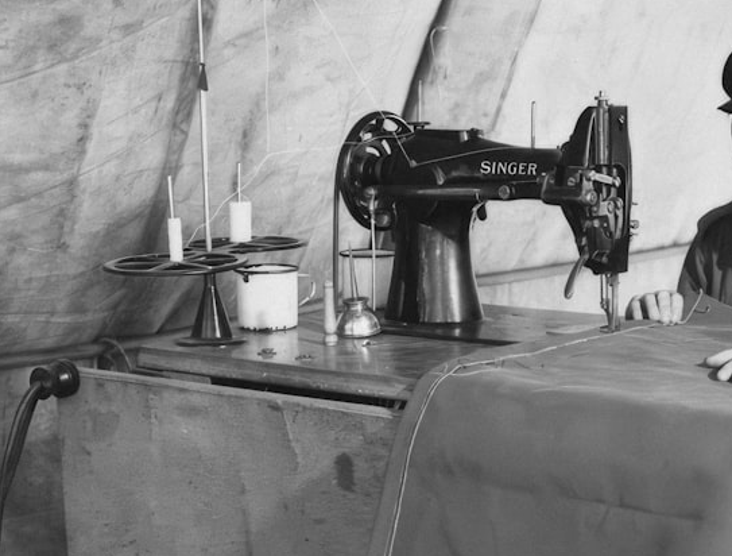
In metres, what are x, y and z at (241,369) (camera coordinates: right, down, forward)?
(-0.19, 0.14, 2.31)

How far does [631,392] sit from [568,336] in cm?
49

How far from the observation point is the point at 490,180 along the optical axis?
2417mm

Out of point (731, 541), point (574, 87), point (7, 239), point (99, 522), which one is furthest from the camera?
point (574, 87)

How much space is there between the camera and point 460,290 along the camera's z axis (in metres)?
2.54

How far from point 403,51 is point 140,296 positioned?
0.81 metres

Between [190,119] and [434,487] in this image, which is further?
[190,119]

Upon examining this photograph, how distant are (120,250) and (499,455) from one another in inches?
61.2

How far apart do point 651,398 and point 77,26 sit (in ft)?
4.81

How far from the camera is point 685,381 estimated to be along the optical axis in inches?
73.5

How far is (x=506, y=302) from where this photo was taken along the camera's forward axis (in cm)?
417

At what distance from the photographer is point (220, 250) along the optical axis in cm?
260

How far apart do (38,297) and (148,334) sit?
360 mm

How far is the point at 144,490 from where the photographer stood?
2345mm

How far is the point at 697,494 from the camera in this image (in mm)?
1661

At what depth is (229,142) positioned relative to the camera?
3.16 m

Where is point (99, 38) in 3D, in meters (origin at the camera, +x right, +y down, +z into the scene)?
(-0.50, -0.45, 2.81)

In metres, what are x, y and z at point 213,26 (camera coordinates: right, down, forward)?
(-0.30, -0.50, 2.97)

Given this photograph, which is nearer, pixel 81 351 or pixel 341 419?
pixel 341 419

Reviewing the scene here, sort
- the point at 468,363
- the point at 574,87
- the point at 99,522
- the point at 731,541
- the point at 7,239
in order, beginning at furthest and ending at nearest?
the point at 574,87 → the point at 7,239 → the point at 99,522 → the point at 468,363 → the point at 731,541

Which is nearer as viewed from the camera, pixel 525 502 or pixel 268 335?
pixel 525 502

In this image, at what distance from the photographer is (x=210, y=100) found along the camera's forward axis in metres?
3.07

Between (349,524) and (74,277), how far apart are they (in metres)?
1.26
